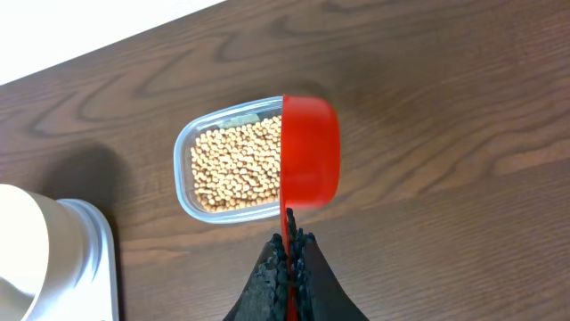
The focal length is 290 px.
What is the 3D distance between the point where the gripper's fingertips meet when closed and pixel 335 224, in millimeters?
252

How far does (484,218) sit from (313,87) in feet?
0.813

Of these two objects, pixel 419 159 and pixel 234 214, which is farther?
pixel 419 159

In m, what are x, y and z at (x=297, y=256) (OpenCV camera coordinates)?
(0.004, 0.028, 0.082)

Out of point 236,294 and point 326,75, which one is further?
point 326,75

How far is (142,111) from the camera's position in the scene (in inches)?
16.68

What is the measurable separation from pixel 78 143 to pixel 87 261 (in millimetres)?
189

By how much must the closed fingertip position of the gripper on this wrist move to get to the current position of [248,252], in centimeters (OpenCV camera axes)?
(-4.0, 7.8, 25.3)

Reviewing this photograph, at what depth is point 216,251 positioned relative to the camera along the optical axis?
13.98 inches

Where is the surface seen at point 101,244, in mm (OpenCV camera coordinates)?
(-229, 108, 362)

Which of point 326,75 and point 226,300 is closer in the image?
point 226,300

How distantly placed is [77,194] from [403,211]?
1.449 feet

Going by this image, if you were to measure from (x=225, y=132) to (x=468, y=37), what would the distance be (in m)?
0.323

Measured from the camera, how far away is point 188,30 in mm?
442

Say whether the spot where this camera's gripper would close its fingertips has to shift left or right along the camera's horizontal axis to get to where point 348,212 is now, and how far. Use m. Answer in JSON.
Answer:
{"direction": "right", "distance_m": 0.077}

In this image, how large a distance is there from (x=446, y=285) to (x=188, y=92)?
40.0cm

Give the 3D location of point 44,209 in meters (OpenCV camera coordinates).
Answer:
(-0.253, 0.053, 0.305)

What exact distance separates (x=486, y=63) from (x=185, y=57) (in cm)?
40.3

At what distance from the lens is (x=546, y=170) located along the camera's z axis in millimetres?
307

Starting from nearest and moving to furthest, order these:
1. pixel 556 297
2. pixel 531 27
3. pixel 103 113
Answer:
pixel 556 297, pixel 531 27, pixel 103 113

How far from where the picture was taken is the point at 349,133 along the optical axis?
1.175ft

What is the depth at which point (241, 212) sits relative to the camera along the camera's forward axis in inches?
11.17

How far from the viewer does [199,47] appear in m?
0.430

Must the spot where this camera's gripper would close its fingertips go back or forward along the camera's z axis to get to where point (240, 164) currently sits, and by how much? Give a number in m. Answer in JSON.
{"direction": "forward", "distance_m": 0.225}

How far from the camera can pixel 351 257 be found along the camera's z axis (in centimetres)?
32.4

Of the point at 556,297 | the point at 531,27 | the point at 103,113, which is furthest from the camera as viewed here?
the point at 103,113

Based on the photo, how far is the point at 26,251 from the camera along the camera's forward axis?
1.177 feet
